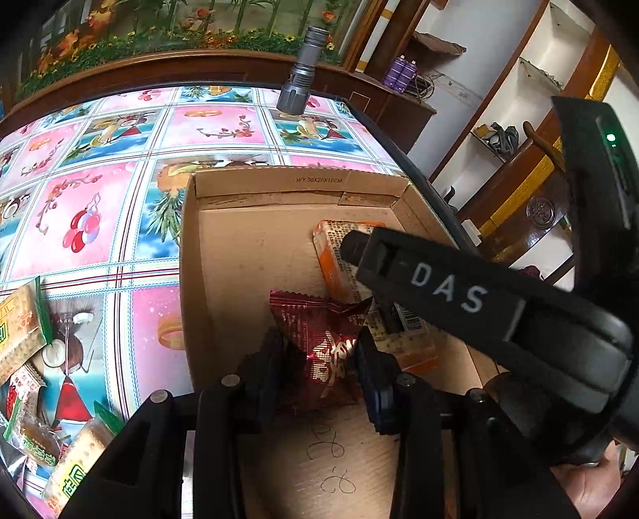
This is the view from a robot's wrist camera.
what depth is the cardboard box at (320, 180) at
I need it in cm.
approximately 19.7 cm
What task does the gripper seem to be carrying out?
moving snack packets into or out of a box
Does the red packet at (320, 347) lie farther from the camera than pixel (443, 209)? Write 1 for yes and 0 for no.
0
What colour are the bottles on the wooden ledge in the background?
purple
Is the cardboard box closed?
no
